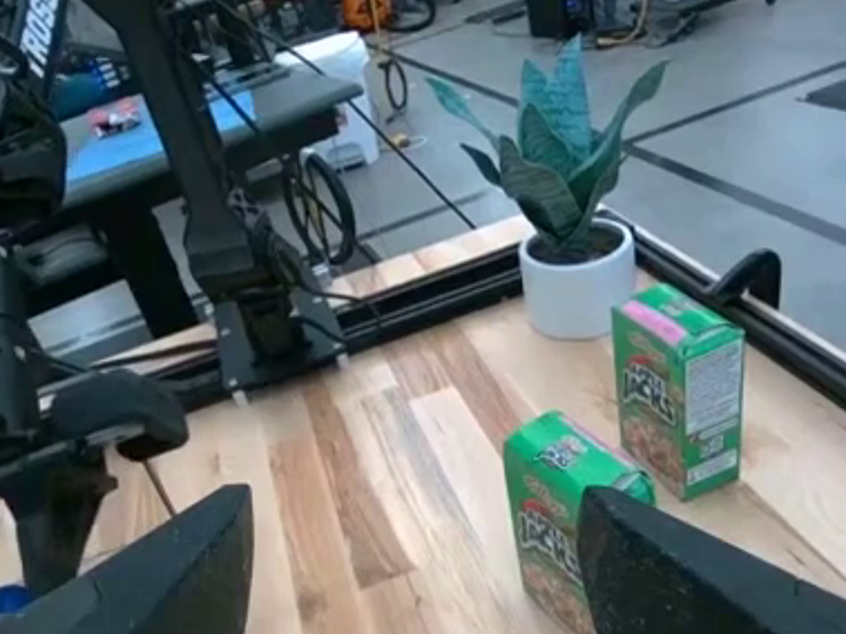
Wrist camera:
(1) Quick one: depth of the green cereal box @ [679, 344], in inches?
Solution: Its depth is about 16.4 in.
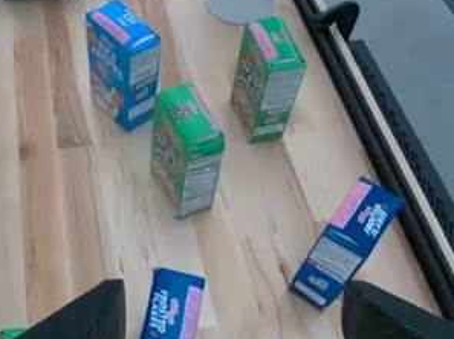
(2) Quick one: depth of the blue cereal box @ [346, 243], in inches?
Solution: Its depth is about 15.7 in.
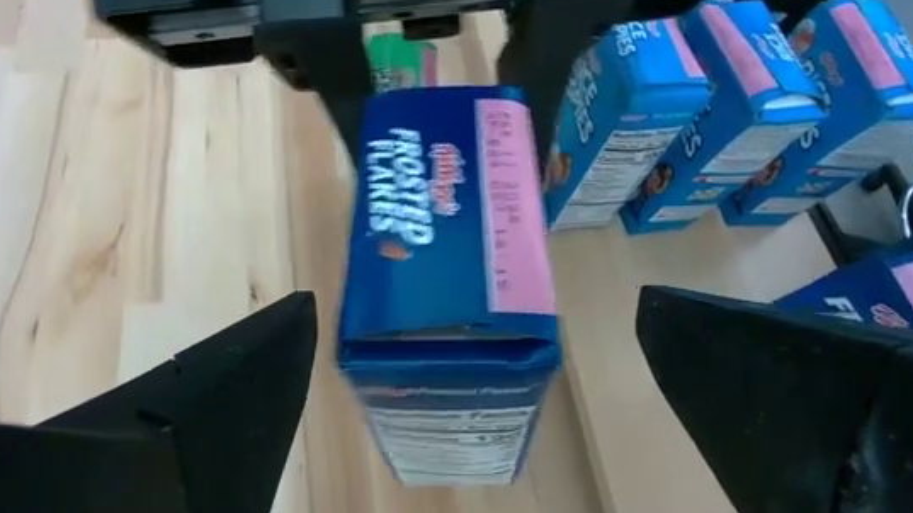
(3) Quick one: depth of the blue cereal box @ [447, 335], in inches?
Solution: Its depth is about 3.9 in.
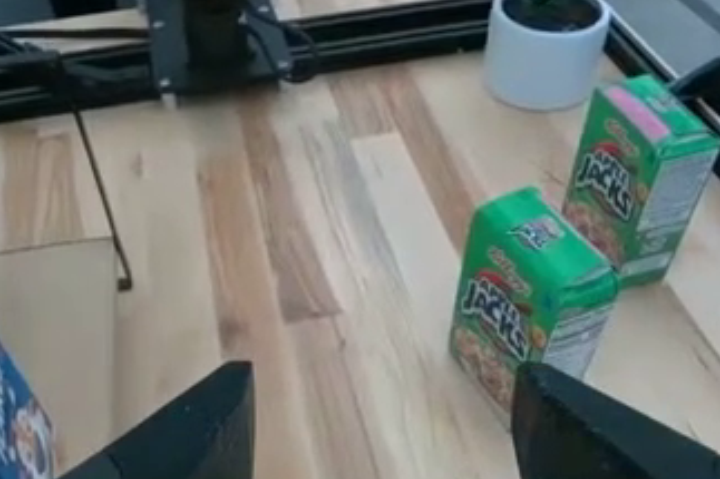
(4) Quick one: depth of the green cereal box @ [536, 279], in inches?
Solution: Its depth is about 13.8 in.
